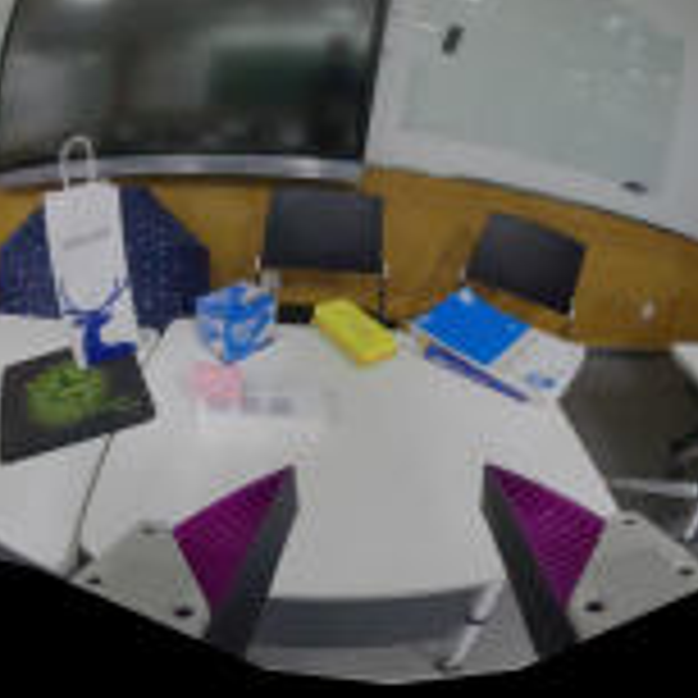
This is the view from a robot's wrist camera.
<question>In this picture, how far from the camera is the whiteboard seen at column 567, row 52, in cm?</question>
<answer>approximately 116.2 centimetres</answer>
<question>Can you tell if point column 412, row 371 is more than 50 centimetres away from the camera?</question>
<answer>yes</answer>
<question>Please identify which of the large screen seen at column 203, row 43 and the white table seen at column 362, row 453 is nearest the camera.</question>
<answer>the white table</answer>
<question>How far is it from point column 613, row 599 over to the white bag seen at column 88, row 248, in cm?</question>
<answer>approximately 65.8 centimetres</answer>
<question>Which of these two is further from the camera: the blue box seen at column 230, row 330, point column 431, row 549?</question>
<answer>the blue box seen at column 230, row 330</answer>
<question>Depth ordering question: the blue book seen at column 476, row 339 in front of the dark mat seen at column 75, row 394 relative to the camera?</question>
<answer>no</answer>
